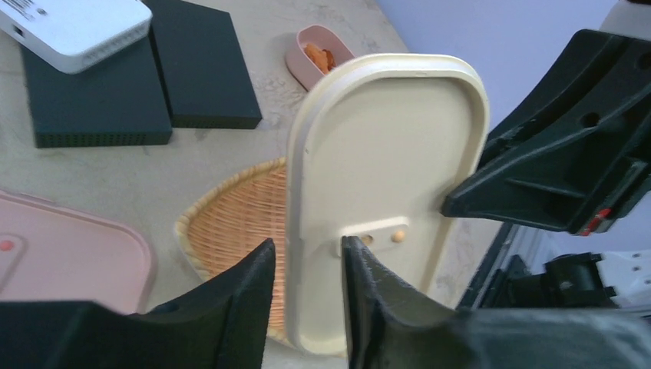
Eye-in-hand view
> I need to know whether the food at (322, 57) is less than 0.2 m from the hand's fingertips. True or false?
false
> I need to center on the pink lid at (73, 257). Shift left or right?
left
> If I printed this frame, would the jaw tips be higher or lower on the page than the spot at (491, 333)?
higher
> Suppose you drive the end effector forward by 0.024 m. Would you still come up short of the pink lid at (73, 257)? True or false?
true
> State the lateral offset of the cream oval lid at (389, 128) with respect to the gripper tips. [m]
0.03 m to the right
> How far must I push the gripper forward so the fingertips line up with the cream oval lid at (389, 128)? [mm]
34 mm
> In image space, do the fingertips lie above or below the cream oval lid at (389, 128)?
below
